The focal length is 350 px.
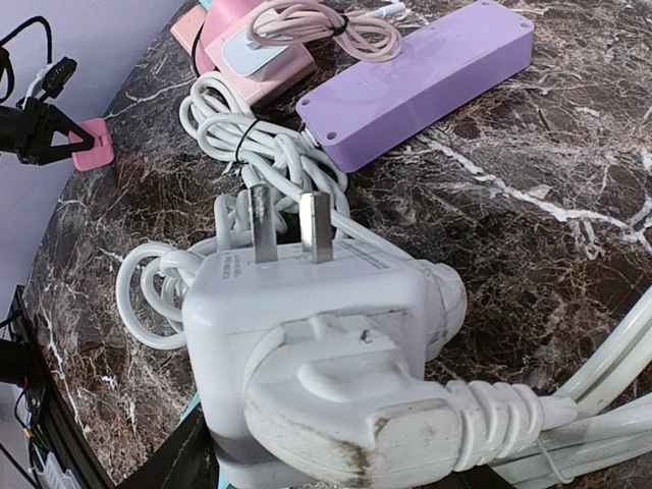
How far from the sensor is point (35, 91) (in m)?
0.312

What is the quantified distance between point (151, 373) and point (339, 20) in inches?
10.73

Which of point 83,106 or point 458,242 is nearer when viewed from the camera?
point 458,242

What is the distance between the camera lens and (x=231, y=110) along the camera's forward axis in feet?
0.788

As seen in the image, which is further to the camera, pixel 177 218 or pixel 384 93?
pixel 177 218

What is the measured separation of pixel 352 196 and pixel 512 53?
0.138 m

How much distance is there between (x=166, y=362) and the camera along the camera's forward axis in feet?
0.790

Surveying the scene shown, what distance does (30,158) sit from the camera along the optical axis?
12.27 inches

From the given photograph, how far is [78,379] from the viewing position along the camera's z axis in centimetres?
29.6

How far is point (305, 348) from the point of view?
0.063m

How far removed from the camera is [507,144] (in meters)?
0.176

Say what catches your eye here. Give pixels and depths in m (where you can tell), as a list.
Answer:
- white cable coil (255, 143)
- white plug (346, 408): 0.052 m
- white adaptor (306, 306): 0.069 m
- purple power strip (418, 82): 0.174 m

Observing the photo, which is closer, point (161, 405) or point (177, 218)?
point (161, 405)

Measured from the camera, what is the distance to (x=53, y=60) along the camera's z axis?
16.84 inches

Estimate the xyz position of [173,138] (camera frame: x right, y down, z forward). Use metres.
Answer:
(-0.154, -0.115, 0.343)

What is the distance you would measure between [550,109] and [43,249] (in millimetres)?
677

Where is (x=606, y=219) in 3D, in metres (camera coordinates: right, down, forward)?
(0.149, -0.013, 0.136)

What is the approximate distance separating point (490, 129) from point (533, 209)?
0.187ft
